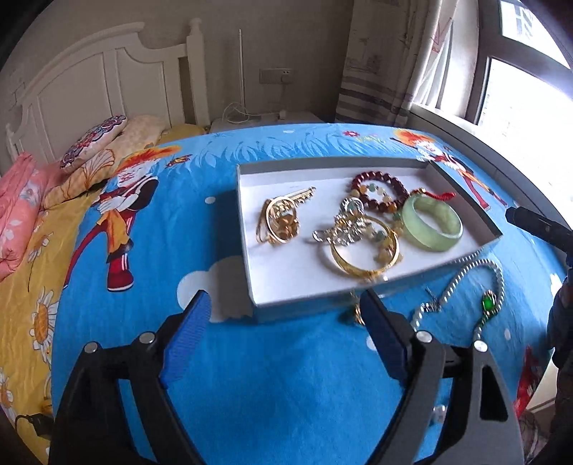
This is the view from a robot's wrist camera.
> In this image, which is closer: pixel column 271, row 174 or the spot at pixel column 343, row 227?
The spot at pixel column 343, row 227
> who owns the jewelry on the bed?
i can't tell who owns it from the photo.
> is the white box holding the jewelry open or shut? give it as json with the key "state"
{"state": "open"}
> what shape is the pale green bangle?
a round ring
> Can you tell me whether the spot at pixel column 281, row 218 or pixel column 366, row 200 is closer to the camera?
The spot at pixel column 281, row 218
